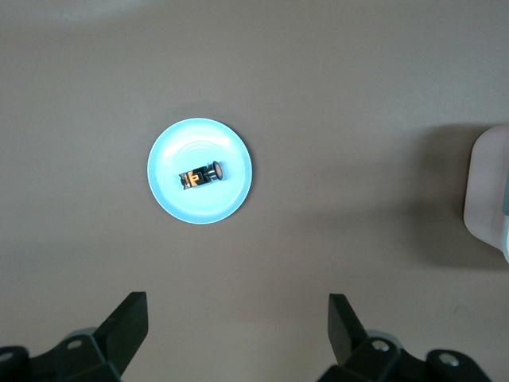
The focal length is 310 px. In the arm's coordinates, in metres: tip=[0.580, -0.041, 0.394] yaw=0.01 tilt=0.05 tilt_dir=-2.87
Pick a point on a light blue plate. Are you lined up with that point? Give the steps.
Light blue plate: pixel (195, 142)
Spot straight below the gripper: (261, 206)
Offset right in the image ≈ -0.114 m
Offset up in the image ≈ 0.117 m
Image right, in the arm's axes = (cos(yaw), sin(yaw)) = (cos(0.01), sin(0.01)) = (1.000, 0.010)
Image up, in the arm's axes = (-sin(yaw), cos(yaw)) = (-0.010, 1.000)
Move = offset right × image right + offset up × image up = -0.114 × (1.000, 0.010) + 0.117 × (-0.010, 1.000) = (-0.115, 0.116) m
New position = tip + move = (0.580, -0.041) + (-0.115, 0.116) = (0.465, 0.075) m
Length of the move = √((-0.115)² + 0.116²) = 0.163 m
Lined up (within 0.02 m)? 0.163 ≥ 0.02, so no
